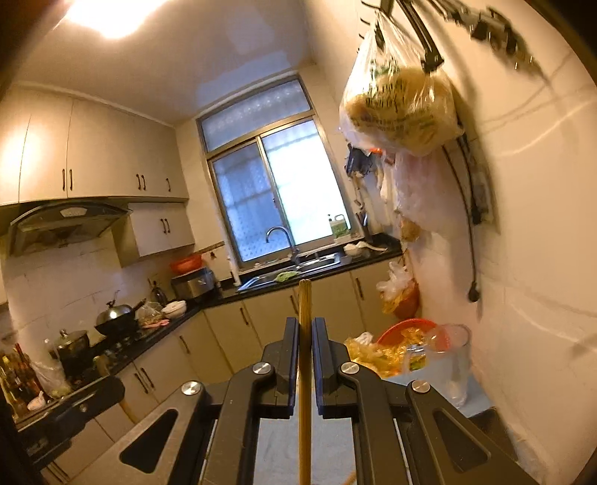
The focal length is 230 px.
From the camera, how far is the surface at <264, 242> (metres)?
2.10
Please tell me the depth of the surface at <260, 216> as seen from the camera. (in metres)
2.07
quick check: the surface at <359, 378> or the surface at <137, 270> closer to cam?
surface at <359, 378>
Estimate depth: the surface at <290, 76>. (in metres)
1.65
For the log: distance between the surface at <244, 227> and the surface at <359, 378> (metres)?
2.15
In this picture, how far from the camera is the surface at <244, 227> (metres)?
2.11
